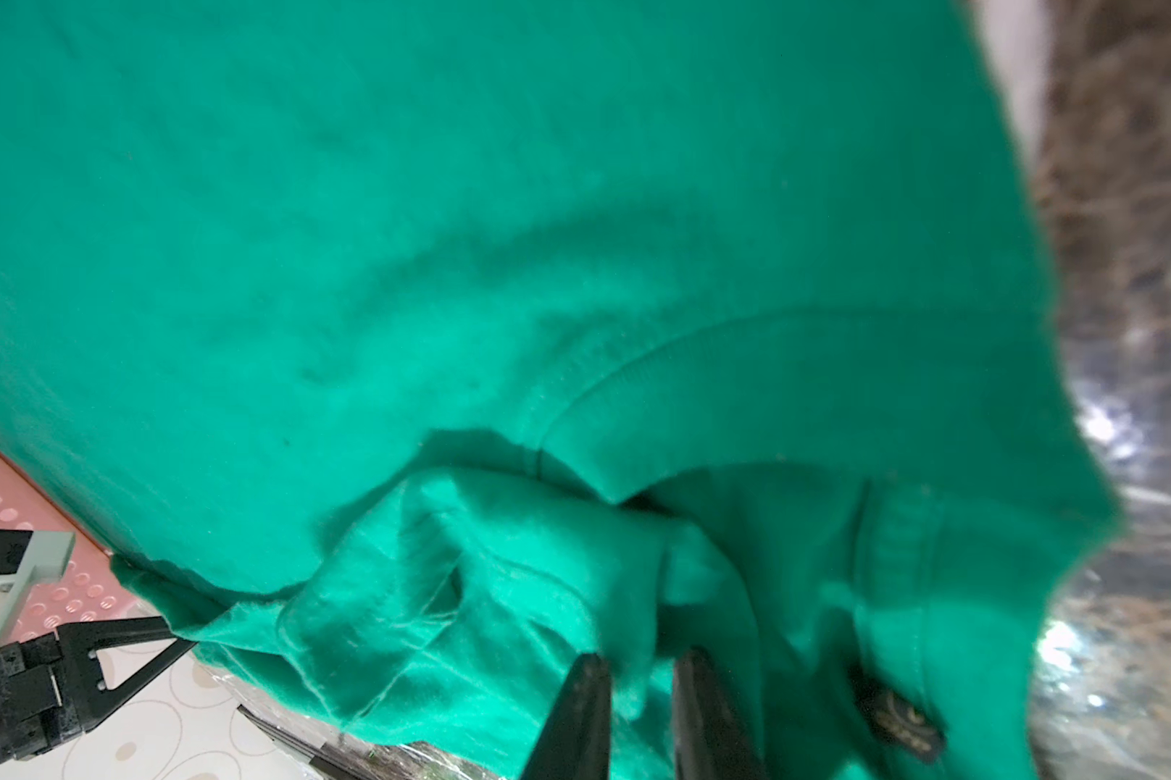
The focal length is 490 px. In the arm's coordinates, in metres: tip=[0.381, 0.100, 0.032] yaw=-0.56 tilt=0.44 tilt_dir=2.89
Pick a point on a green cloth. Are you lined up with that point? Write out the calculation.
Green cloth: at (500, 311)
Spot straight below the gripper: (643, 676)
Offset right in the picture ≈ -0.028 m
Offset up in the picture ≈ 0.063 m
Picture right, in the arm's axes = (cos(yaw), sin(yaw)) = (cos(-0.56), sin(-0.56)) = (0.847, -0.531)
Picture up, in the arm's axes = (-sin(yaw), cos(yaw)) = (0.531, 0.847)
Move = offset right × picture right + offset up × picture up = -0.028 × (0.847, -0.531) + 0.063 × (0.531, 0.847) = (0.010, 0.068) m
Goal = tip + move = (0.381, 0.100) + (0.010, 0.068) = (0.391, 0.168) m
Distance to move = √(0.010² + 0.068²) = 0.069 m
Lined up (within 0.02 m)? 0.069 ≥ 0.02, so no
